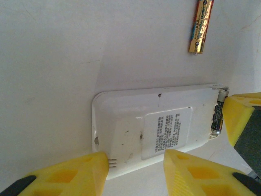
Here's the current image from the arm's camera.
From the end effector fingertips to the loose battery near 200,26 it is 9.9 cm.
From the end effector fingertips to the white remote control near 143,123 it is 2.1 cm.
